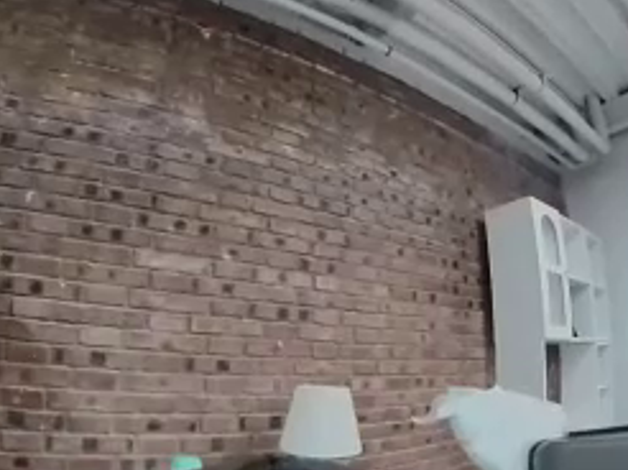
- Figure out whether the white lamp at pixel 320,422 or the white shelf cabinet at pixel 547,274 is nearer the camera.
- the white lamp
